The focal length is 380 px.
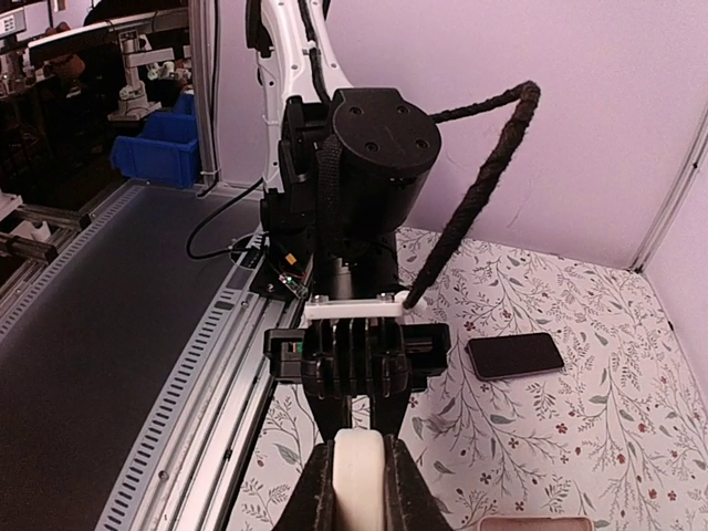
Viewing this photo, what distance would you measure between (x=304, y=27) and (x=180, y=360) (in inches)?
16.71

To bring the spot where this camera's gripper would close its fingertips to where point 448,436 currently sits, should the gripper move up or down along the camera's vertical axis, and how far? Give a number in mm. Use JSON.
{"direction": "down", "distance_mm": 155}

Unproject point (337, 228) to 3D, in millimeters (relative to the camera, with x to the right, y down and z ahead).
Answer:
(-10, -20, 215)

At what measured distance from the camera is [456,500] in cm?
34.7

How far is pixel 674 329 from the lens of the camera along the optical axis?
1.869ft

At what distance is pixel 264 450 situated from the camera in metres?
0.38

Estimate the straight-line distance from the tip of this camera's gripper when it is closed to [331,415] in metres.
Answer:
0.09

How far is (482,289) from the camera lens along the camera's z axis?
61.7 cm

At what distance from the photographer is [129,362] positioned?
44.0cm

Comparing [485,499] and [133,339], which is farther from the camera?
[133,339]

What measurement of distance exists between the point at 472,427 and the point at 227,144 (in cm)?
70.4

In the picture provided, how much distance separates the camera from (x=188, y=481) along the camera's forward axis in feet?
1.10

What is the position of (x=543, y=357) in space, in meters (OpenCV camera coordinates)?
(0.278, 0.140, 0.499)

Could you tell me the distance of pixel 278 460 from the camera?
0.37 meters

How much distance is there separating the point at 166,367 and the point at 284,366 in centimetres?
34.5

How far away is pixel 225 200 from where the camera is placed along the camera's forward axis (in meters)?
0.76

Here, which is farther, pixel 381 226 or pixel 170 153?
pixel 170 153

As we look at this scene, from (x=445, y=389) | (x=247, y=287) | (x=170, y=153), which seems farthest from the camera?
(x=170, y=153)

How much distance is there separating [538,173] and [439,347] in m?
0.62

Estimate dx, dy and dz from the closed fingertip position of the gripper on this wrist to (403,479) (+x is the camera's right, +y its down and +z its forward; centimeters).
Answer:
(0.9, -0.3, -1.8)

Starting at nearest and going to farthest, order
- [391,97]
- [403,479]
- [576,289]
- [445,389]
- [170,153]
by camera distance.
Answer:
[403,479], [391,97], [445,389], [576,289], [170,153]

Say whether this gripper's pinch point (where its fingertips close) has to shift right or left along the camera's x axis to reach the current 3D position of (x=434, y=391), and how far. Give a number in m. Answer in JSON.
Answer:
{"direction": "right", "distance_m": 0.099}

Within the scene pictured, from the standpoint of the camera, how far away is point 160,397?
1.343 feet

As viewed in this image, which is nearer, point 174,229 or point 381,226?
point 381,226

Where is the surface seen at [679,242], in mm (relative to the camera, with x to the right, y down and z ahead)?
(695, -44, 602)

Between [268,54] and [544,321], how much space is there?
56.8 centimetres

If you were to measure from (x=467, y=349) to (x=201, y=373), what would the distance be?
14.37 inches
